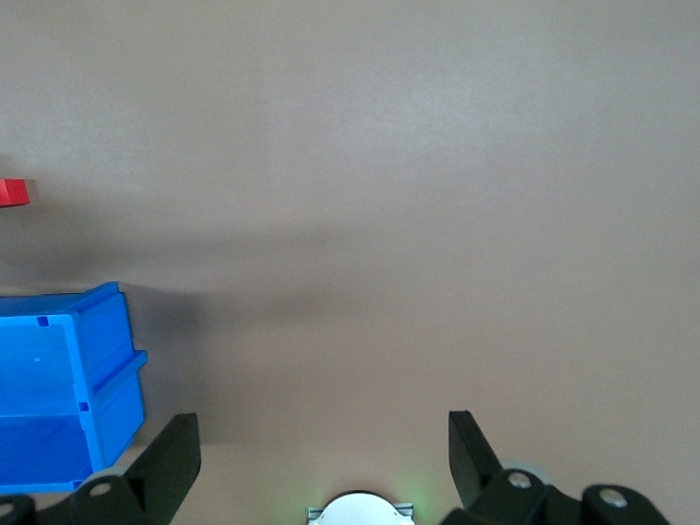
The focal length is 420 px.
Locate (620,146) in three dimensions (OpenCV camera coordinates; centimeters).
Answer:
(37.3, -16.5, 58.4)

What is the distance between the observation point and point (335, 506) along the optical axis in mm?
714

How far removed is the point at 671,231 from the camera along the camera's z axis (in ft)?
2.002

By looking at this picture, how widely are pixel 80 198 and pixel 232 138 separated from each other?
9.89 inches

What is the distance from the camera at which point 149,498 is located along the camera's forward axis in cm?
11.4

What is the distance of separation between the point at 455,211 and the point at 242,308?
357 mm

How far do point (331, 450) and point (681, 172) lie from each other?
0.682 metres

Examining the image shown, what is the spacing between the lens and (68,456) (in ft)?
1.965

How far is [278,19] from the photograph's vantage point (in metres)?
0.559

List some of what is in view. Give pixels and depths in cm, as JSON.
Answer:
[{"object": "red cube", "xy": [14, 191], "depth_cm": 60.6}, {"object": "blue bin", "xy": [105, 376], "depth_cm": 58.8}]

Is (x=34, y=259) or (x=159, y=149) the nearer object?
(x=159, y=149)

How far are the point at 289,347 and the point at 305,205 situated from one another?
0.228 metres

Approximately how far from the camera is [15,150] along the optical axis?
613 millimetres

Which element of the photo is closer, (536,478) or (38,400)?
(536,478)

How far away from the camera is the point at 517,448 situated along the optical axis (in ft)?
2.318

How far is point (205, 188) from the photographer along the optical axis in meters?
0.617

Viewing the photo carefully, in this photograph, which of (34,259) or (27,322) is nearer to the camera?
(27,322)

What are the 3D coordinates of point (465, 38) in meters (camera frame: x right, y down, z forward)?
(0.149, -0.299, 0.557)
